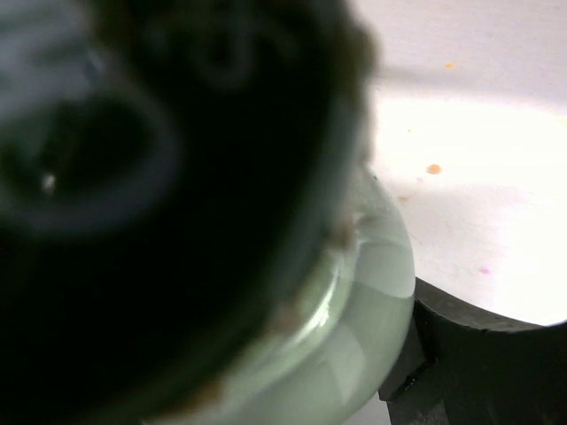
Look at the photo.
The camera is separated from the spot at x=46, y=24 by 23 centimeters.
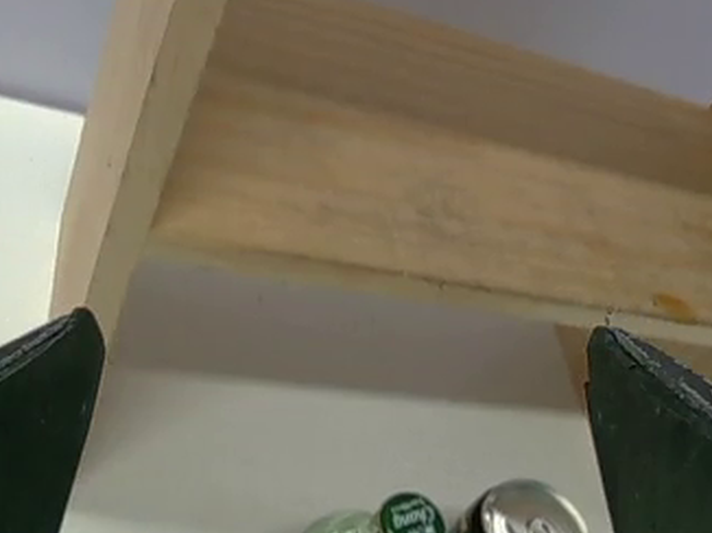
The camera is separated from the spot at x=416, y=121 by 42 centimeters.
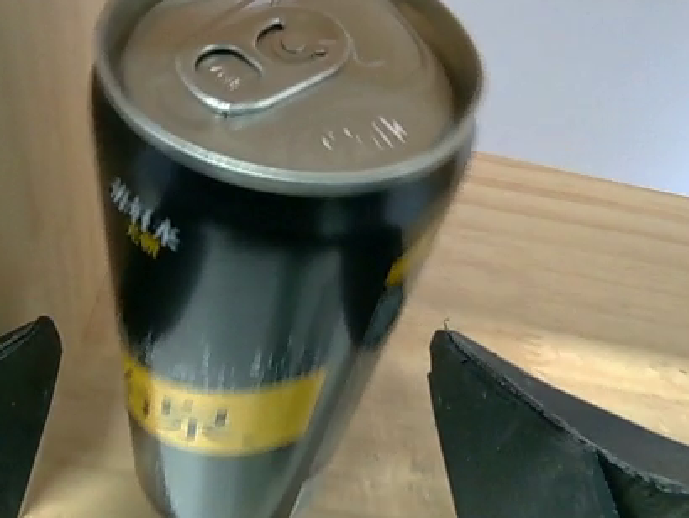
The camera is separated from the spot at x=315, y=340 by 10 centimeters.
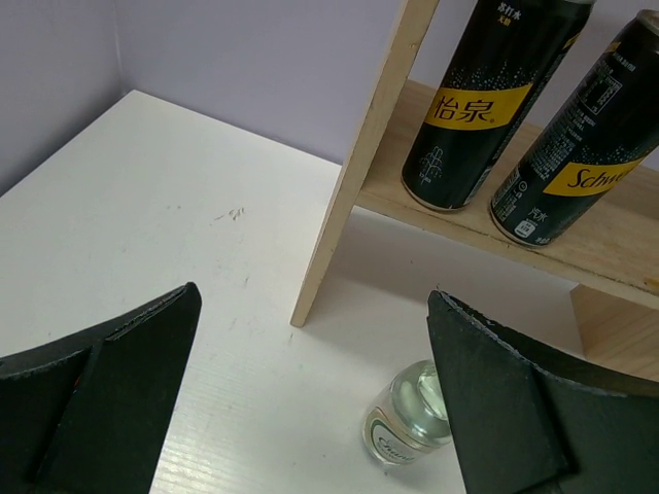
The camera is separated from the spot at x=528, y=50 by 20 centimeters.
